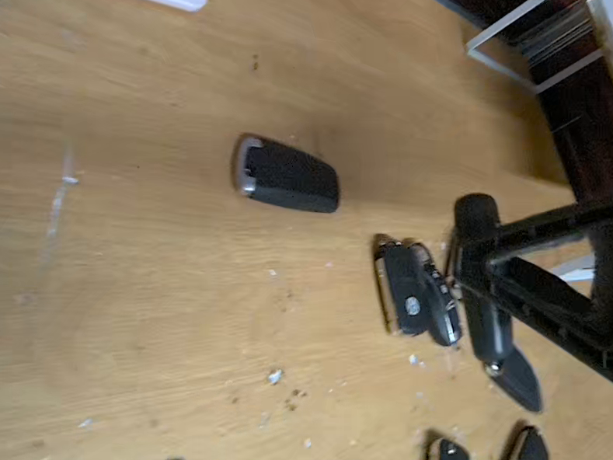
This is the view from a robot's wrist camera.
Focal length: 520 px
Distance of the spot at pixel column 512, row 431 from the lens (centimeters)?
about 43.3 cm
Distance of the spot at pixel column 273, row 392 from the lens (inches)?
about 12.1 in
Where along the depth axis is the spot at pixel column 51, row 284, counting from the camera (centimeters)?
about 25.9 cm
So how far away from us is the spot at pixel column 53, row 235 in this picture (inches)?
about 10.5 in
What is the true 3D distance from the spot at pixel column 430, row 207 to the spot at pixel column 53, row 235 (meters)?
about 0.303 m
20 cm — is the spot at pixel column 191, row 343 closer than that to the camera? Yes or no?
no
